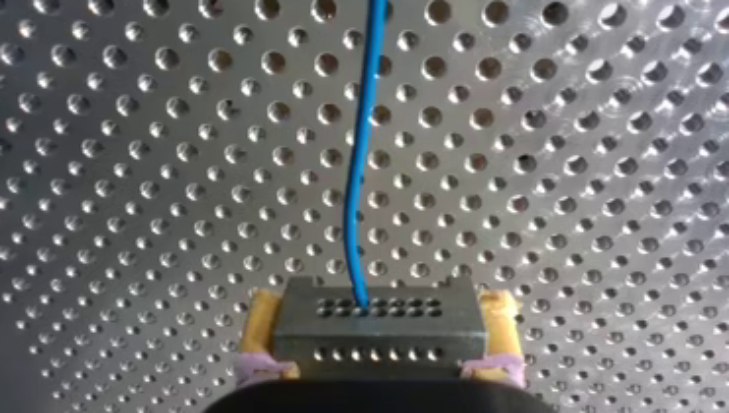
how far away is the connector near x=378, y=339 from the camera in this shot
Give it in cm. Round it. Answer in a sentence.
Answer: The range from the camera to the connector near x=378, y=339 is 11 centimeters.
Work out how much farther the point at x=401, y=278 lies from the camera than the point at x=403, y=117 does. Give it in cm. Round it. Answer in a sentence.
Answer: Measured from the camera, the point at x=401, y=278 sits behind the point at x=403, y=117 by 5 centimeters.
From this vantage point, how far off is the point at x=663, y=22? Give it in cm. Round it. Answer in a sentence.
Answer: The camera sees the point at x=663, y=22 at a depth of 21 centimeters.
Need the closer of the point at x=623, y=172 and the point at x=476, y=4 to the camera. Answer in a sentence.
Answer: Between the point at x=623, y=172 and the point at x=476, y=4, the lens is nearest to the point at x=476, y=4.
